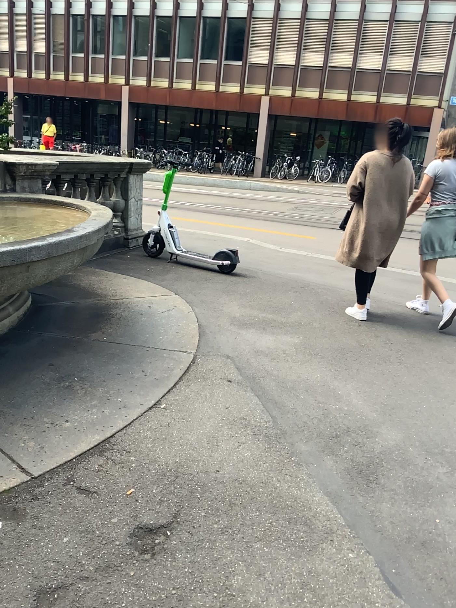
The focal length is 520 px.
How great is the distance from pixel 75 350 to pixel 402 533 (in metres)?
2.26

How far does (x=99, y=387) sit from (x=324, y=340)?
1.81 m

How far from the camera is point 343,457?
99.7 inches

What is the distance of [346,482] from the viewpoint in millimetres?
2352

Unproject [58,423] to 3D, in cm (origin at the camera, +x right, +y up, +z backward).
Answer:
(-84, -59, -258)

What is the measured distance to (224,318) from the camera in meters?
4.29

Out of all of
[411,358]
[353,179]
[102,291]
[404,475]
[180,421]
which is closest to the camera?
[404,475]

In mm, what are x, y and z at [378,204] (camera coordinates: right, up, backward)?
(1228, 818, -4243)

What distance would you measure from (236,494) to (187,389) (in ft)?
3.17

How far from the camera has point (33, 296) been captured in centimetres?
429

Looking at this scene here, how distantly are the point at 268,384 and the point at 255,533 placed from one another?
1295 millimetres

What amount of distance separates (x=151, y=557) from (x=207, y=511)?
12.6 inches

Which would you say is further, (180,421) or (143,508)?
(180,421)

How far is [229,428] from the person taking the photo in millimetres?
2706

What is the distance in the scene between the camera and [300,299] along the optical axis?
196 inches

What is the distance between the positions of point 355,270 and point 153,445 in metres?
2.63

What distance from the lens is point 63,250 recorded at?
299 cm

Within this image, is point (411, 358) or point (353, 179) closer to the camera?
point (411, 358)

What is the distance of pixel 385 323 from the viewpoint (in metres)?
4.51

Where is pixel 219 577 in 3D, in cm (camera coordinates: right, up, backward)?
(-3, -93, -178)

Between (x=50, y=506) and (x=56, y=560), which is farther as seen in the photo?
(x=50, y=506)

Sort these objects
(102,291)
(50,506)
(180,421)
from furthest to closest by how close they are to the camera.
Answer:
(102,291)
(180,421)
(50,506)

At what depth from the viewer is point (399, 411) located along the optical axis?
3.02m
